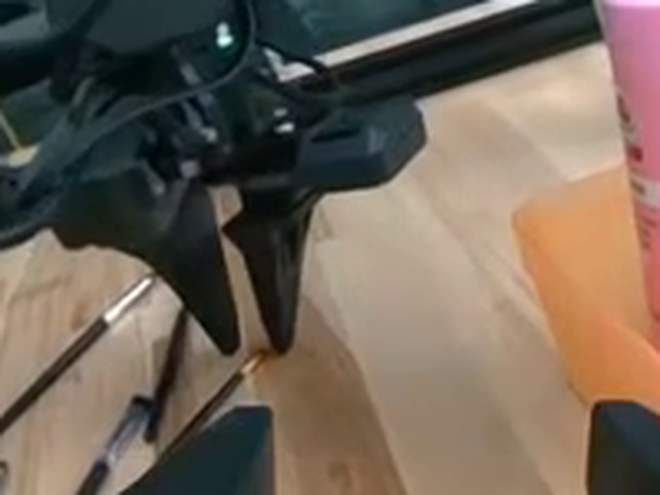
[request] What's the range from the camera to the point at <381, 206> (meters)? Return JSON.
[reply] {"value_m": 0.575}
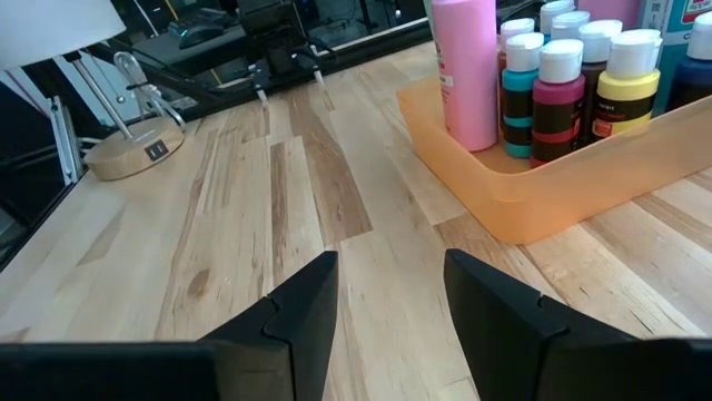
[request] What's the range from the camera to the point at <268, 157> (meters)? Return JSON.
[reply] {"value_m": 0.453}
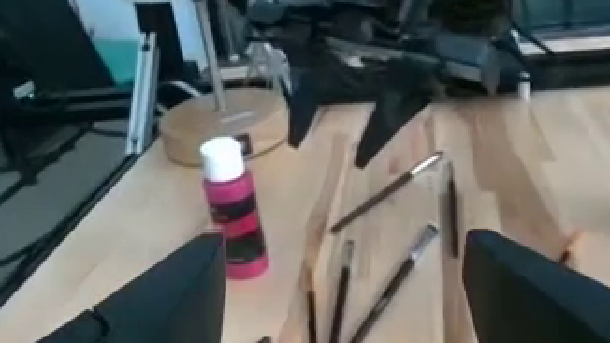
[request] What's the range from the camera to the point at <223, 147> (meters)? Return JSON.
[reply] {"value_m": 0.402}
